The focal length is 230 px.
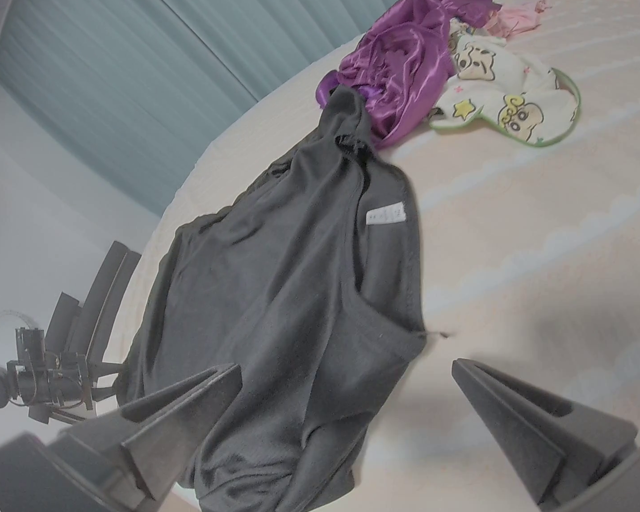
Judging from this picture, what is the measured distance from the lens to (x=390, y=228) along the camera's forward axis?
0.560 ft

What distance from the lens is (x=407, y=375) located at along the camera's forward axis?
11.4cm

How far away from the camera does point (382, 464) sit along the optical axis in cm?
9.5

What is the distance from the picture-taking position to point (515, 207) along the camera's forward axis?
118 mm

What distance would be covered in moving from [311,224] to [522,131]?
8.16 inches

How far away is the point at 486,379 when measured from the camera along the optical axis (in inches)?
2.51

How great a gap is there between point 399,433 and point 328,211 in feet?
0.610

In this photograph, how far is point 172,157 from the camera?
1.658m

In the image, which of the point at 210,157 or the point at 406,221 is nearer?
the point at 406,221

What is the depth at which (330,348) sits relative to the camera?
14.9 centimetres

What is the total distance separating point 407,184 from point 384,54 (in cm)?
19.1

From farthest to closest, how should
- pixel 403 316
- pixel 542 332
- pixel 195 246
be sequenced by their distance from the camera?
pixel 195 246 > pixel 403 316 > pixel 542 332

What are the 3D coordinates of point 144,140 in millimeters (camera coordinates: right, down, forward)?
(-1433, -910, 1506)

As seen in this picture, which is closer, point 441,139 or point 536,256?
point 536,256

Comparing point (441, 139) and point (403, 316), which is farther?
point (441, 139)

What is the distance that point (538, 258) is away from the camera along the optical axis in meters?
0.098

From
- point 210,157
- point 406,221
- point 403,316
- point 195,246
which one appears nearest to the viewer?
point 403,316

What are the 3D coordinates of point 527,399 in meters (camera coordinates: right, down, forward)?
(0.061, 0.044, 0.046)

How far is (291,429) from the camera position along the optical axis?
0.434 feet

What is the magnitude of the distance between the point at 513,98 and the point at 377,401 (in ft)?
0.802

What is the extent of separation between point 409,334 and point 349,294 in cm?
5.3

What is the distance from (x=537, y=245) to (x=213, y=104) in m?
1.833

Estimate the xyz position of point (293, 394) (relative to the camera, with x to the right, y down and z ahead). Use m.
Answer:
(-0.019, 0.095, 0.146)
